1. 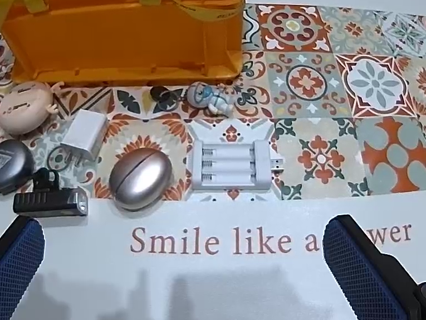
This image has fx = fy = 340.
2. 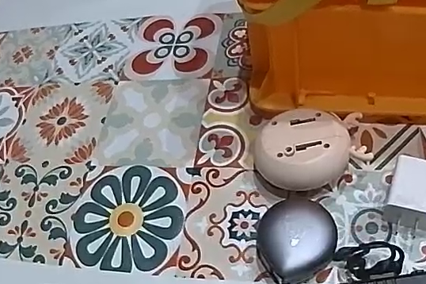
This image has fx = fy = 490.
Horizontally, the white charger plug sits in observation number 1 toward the left.
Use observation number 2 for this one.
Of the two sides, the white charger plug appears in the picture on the right.
